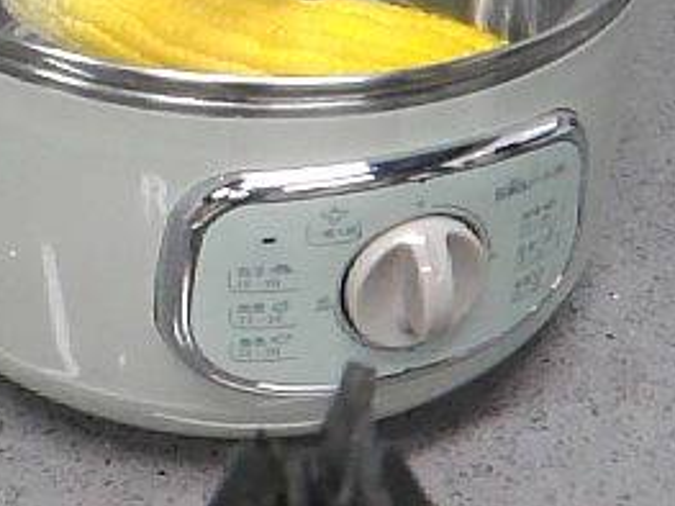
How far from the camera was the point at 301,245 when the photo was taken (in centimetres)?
30.5

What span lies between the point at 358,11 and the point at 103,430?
152 mm

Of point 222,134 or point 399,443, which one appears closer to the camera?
point 222,134

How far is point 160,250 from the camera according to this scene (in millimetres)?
310

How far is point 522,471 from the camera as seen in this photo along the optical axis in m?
0.381

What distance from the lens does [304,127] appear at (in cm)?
29.2

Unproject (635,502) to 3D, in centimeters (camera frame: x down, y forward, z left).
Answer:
(7.4, 37.5, -8.8)

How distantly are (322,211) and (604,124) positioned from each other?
3.85 inches

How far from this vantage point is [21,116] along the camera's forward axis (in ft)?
0.983

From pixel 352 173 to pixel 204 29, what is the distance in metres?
0.113

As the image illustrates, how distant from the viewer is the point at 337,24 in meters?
0.389

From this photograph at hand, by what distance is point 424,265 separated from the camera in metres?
0.312

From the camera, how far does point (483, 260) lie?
32.8 cm

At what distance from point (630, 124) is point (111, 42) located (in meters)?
0.233

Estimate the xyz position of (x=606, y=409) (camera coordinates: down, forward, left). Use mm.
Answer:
(50, 402, -86)

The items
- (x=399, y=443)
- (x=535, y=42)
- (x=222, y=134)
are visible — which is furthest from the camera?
(x=399, y=443)

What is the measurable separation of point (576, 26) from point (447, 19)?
3.34 inches

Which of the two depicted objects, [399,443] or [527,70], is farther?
[399,443]

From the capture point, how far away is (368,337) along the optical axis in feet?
1.056

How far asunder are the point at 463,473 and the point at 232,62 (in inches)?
5.60

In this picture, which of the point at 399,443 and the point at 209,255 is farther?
the point at 399,443

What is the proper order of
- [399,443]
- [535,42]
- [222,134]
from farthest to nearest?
[399,443], [535,42], [222,134]

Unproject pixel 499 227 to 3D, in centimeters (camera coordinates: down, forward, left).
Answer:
(-0.7, 32.9, -4.2)
